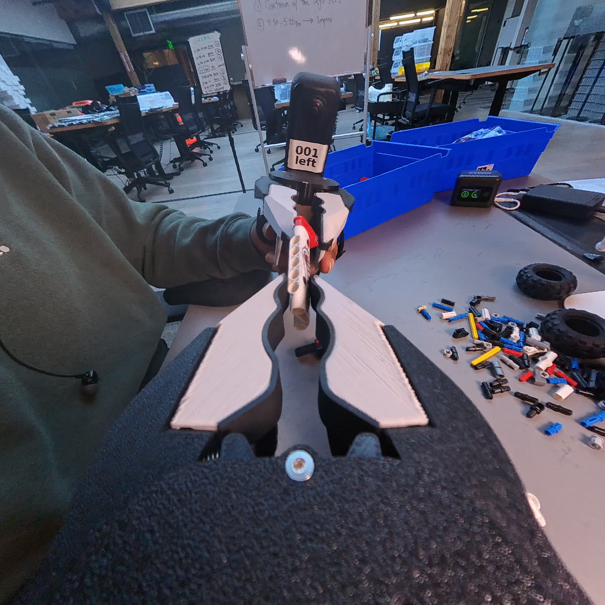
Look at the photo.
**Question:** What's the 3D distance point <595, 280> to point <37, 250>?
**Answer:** about 24.6 inches

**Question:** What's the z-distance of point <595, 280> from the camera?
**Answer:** about 12.9 inches

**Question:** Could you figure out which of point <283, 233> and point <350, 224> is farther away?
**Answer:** point <350, 224>

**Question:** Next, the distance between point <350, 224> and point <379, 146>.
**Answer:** about 12.2 inches

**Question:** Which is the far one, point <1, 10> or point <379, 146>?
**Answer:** point <1, 10>

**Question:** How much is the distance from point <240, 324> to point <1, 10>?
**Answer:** about 306.6 inches

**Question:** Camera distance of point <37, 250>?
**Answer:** about 9.0 inches

